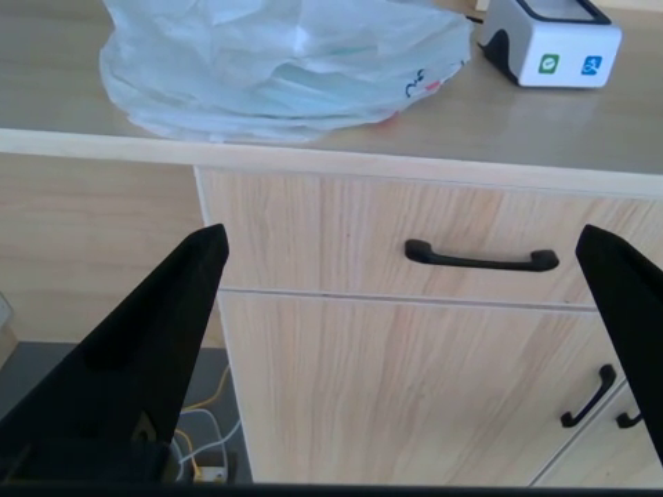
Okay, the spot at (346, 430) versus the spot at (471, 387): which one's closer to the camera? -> The spot at (471, 387)
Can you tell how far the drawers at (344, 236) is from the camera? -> Approximately 16.4 in
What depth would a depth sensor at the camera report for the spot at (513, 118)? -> Approximately 15.1 in
